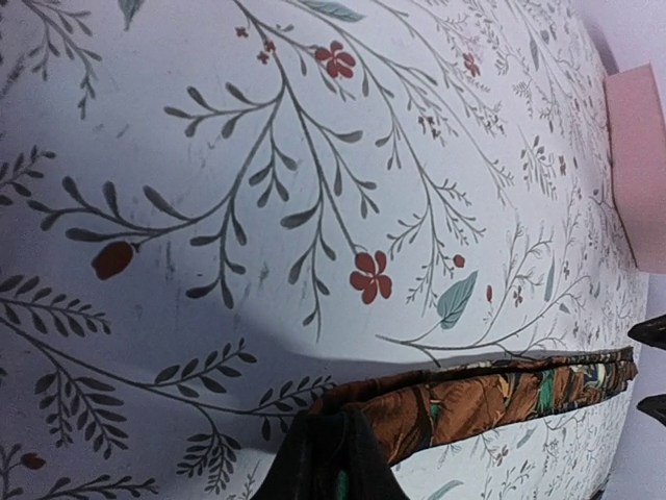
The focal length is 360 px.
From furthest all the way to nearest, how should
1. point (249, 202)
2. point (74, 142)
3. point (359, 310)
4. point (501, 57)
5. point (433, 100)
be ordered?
point (501, 57) → point (433, 100) → point (359, 310) → point (249, 202) → point (74, 142)

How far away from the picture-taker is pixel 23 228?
0.062 metres

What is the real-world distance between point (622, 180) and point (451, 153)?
349mm

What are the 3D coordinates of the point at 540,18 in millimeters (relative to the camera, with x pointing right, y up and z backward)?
(191, 205, -237)

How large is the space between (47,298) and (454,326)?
14.6cm

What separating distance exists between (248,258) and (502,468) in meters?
0.213

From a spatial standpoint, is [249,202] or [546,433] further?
[546,433]

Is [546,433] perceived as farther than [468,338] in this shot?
Yes

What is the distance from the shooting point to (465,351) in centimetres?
14.9

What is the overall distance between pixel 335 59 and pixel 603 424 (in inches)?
22.96

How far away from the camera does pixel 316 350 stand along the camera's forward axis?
0.348 feet

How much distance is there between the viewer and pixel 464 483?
0.512 ft

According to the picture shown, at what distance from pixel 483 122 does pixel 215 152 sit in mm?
135

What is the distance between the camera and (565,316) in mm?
227

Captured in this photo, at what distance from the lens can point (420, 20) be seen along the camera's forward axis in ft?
0.454

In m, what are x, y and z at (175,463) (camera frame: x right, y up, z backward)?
(-0.043, -0.061, -0.080)

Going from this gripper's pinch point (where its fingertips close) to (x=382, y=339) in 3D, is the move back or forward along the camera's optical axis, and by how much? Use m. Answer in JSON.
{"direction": "forward", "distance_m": 0.027}

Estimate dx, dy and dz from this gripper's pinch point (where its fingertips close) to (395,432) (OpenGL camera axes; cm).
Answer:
(2.4, -1.6, -2.1)

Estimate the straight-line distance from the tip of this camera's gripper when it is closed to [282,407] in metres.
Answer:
0.016

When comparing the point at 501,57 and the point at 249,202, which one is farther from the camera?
the point at 501,57

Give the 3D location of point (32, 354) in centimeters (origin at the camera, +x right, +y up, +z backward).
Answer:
(-7.1, -2.6, -6.2)

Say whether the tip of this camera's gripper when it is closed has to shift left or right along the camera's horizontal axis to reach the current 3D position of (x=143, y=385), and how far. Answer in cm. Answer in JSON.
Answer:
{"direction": "left", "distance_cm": 4.8}

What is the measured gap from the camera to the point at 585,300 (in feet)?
0.848

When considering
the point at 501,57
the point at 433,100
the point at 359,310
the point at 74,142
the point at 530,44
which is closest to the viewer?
the point at 74,142

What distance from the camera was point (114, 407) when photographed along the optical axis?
7.3cm

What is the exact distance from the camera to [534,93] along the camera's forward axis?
0.204m

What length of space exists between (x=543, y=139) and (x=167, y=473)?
270 millimetres
